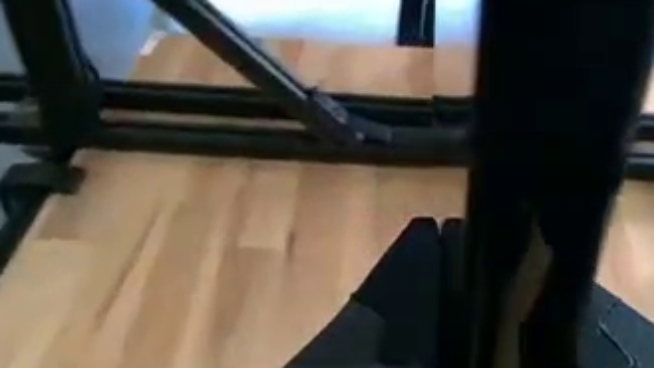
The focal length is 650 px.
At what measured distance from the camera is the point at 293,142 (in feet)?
1.832

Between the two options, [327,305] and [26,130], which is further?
[26,130]

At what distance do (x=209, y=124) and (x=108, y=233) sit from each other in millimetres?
128

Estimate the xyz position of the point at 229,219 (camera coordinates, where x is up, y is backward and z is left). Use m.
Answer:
(-0.027, -0.516, 0.073)

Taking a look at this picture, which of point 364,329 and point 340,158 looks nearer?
point 364,329

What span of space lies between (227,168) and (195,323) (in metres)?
0.154

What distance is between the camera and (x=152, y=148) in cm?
57.3

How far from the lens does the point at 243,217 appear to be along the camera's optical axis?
516 millimetres

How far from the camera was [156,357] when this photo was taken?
428 mm

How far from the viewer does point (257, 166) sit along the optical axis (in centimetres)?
56.0

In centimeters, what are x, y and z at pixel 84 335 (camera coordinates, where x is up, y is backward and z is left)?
(-9.5, -44.2, 15.2)

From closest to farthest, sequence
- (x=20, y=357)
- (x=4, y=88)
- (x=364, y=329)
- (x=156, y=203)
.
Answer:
(x=364, y=329), (x=20, y=357), (x=156, y=203), (x=4, y=88)

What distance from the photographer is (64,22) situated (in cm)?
50.3

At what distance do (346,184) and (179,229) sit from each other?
135 mm

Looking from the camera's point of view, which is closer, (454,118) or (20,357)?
(20,357)

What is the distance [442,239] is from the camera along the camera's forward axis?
9.4 cm

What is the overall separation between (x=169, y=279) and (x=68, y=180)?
0.136 meters

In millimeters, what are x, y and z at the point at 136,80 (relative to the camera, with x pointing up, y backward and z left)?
(97, -621, 174)

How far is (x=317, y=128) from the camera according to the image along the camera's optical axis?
0.554 meters

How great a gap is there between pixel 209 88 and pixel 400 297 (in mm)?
559

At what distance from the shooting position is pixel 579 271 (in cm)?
6.1

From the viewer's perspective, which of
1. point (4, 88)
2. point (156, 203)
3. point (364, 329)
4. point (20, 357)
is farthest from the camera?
point (4, 88)
